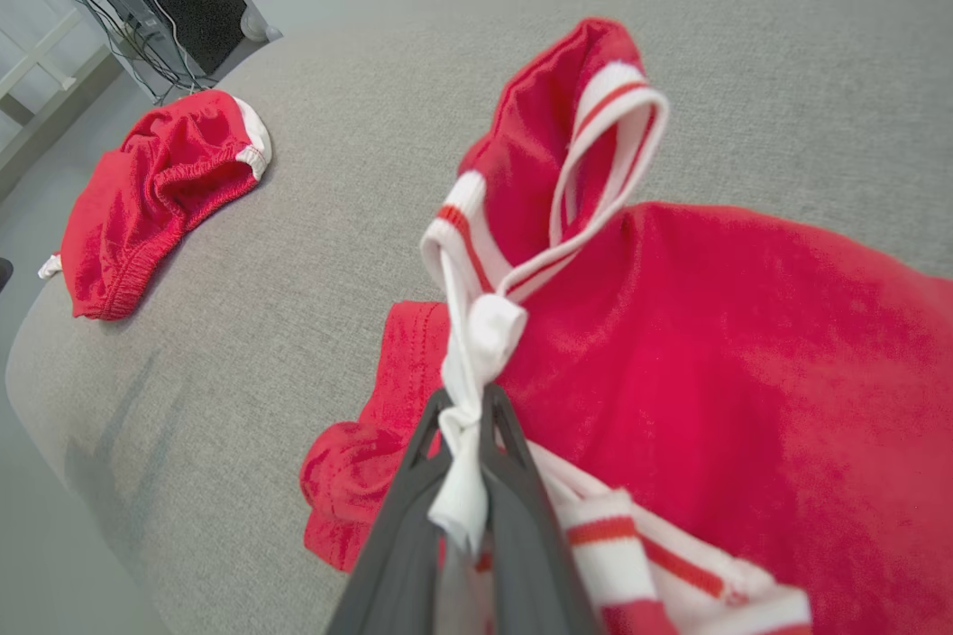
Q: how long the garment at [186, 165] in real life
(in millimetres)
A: End to end, the garment at [186, 165] spans about 181 millimetres.
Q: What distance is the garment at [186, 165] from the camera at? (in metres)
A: The garment at [186, 165] has a depth from the camera of 0.297 metres.
